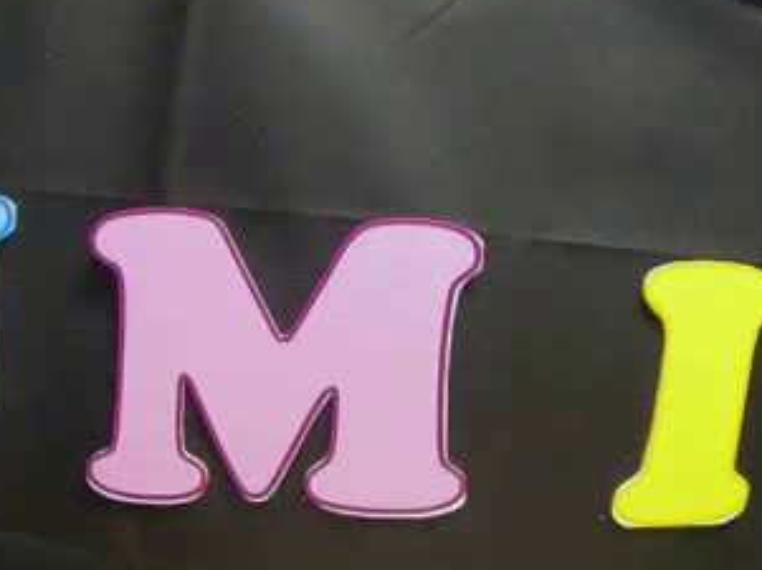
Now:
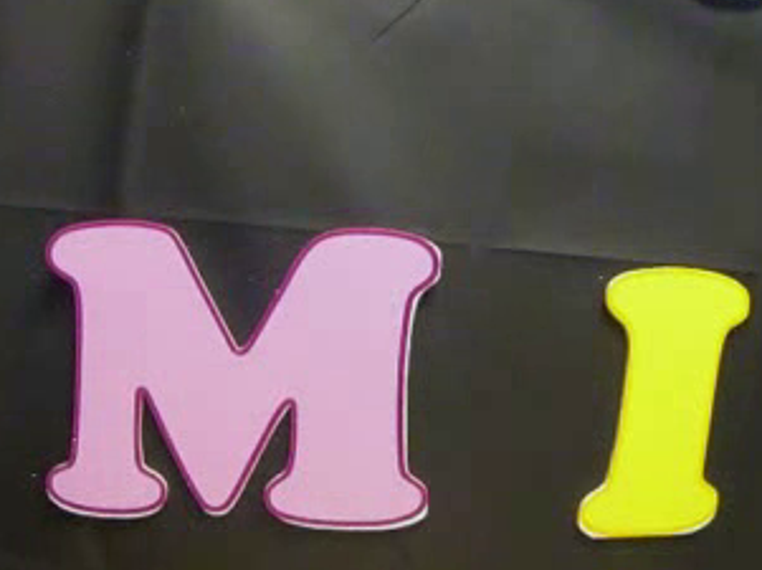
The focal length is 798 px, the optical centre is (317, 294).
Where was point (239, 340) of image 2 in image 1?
[282, 328]
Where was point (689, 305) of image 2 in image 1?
[725, 298]
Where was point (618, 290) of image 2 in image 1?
[656, 282]
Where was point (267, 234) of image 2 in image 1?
[310, 223]
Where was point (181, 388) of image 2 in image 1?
[223, 376]
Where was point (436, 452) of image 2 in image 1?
[474, 441]
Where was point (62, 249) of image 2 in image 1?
[105, 236]
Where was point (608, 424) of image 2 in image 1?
[643, 415]
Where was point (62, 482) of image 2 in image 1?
[101, 468]
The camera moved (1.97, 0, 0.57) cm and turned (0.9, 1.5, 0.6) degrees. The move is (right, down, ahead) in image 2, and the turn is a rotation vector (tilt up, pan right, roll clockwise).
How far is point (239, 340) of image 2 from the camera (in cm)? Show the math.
In image 1: (282, 328)
Lens distortion: small
With the camera's turn undone = (282, 328) rotated by (-0.9, -1.5, -0.6) degrees = (261, 341)
Disparity in x = 261 − 239 = 22 px
Pixels from centre = 261 − 317 = -56 px
Depth = (focal length × move right − pixels from centre × move ahead) ÷ disparity = (798 × 1.97 − (-56) × 0.57) ÷ 22 = (1572.06 − (-31.92)) ÷ 22 = 1603.98 ÷ 22 = 72.9 cm
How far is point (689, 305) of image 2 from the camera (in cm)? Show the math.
In image 1: (725, 298)
Lens distortion: too large to triangulate
Depth by eye ≈ 74.0 cm
